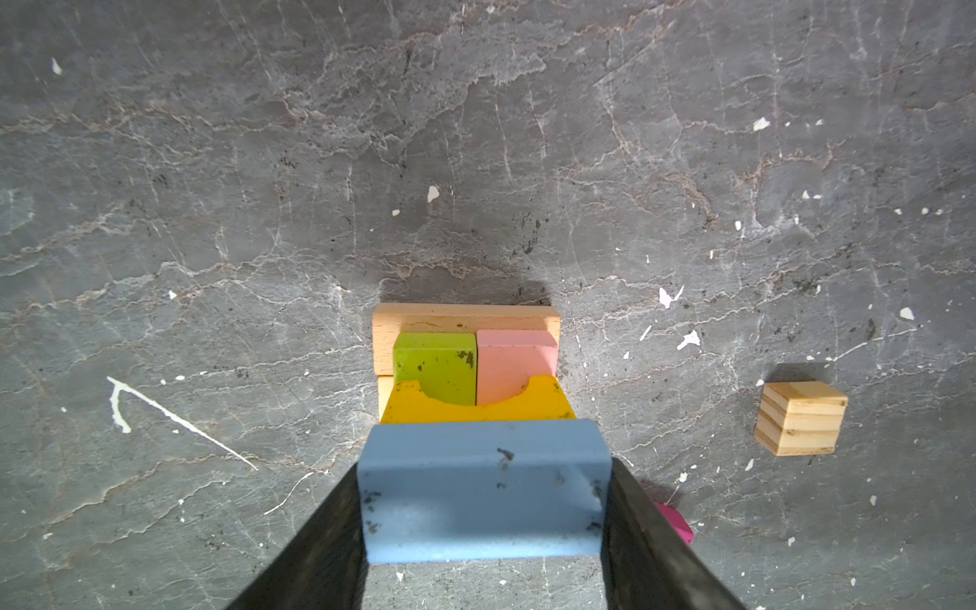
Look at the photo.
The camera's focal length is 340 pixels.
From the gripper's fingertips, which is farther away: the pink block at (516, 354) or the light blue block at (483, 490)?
The pink block.
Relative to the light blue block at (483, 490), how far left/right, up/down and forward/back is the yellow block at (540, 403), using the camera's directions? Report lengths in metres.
Right by 0.018 meters, up by 0.011 meters and forward by 0.027 meters.
